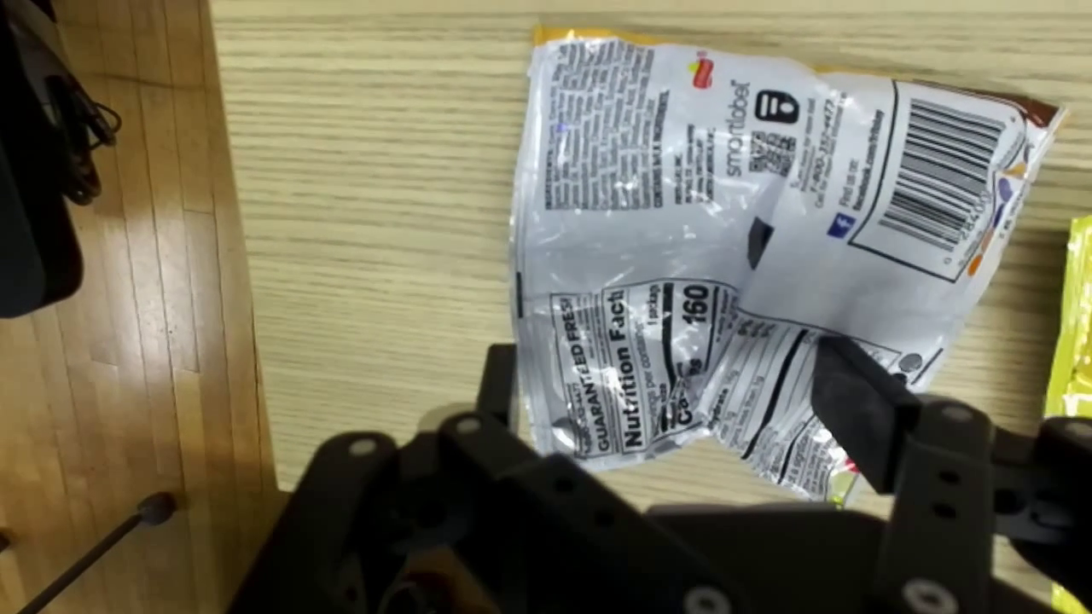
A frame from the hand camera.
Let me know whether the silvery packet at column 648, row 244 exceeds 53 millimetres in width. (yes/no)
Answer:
yes
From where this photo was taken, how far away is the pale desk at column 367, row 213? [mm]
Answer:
Its depth is about 197 millimetres.
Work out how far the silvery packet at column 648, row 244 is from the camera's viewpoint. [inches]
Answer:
It's 6 inches away.
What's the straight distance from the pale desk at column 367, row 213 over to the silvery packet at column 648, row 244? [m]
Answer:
About 0.09 metres.
